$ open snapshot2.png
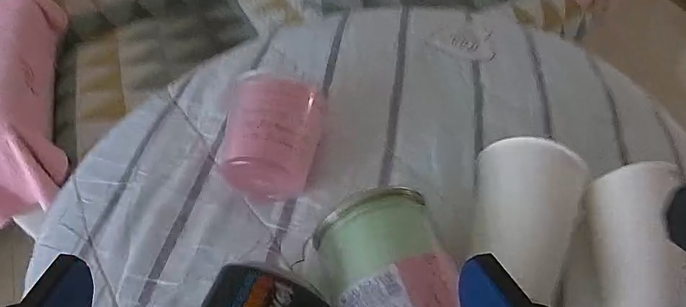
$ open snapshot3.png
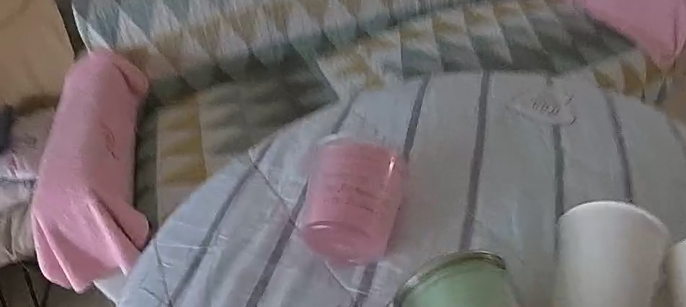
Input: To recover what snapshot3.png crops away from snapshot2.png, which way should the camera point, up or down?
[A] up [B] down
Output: [B]
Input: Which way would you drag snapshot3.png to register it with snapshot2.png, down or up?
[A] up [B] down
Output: [A]
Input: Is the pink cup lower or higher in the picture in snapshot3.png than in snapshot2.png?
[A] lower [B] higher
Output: [A]
